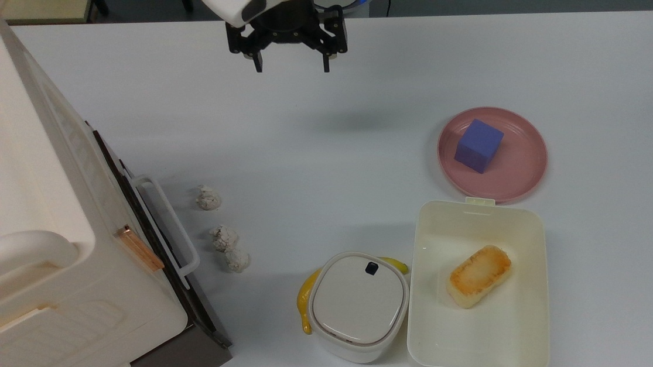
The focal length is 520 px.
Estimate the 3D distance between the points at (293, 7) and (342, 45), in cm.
10.5
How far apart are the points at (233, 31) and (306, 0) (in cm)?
11.3
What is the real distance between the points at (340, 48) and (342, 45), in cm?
0.6
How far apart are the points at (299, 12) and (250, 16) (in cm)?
7.2
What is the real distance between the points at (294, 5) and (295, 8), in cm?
0.4
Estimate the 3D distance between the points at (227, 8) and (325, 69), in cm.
21.6
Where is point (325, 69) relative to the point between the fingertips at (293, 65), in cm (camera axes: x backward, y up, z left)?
0.8, -0.8, -4.6
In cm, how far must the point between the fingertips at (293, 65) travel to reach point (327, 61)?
5.5
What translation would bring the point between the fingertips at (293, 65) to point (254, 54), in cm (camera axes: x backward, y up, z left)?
4.5, 0.3, 4.5
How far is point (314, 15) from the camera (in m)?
0.645
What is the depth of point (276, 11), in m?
0.583
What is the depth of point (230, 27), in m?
0.641
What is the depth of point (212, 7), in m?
0.535
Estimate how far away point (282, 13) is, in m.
0.587
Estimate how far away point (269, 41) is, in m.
0.660
